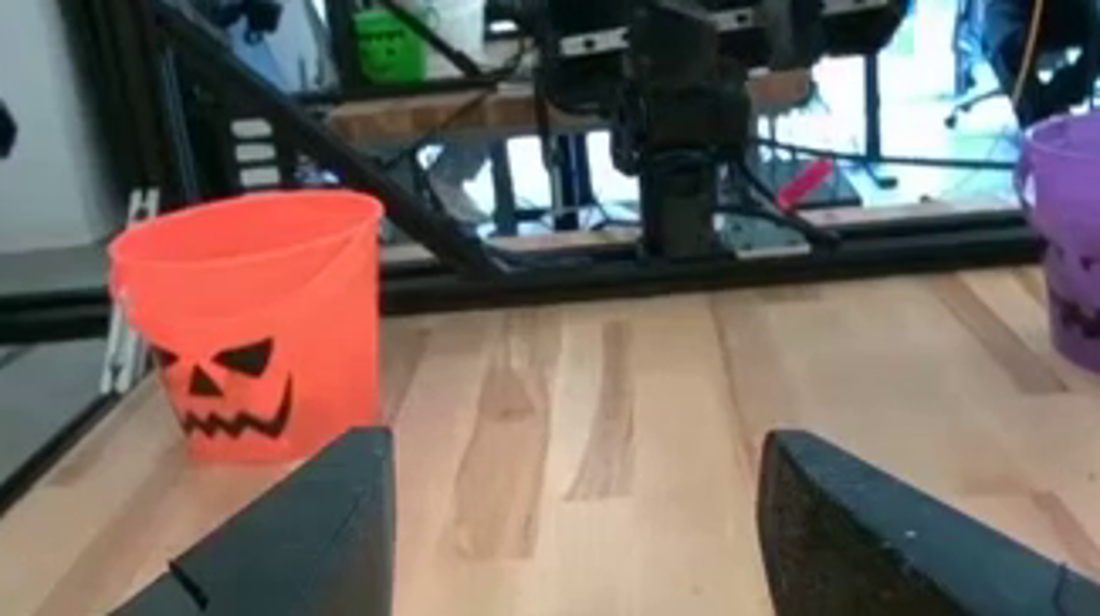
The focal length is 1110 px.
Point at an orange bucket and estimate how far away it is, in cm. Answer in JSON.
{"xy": [242, 275], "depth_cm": 53.4}
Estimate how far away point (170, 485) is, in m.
0.555
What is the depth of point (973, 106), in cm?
386.2
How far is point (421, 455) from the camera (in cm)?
55.7
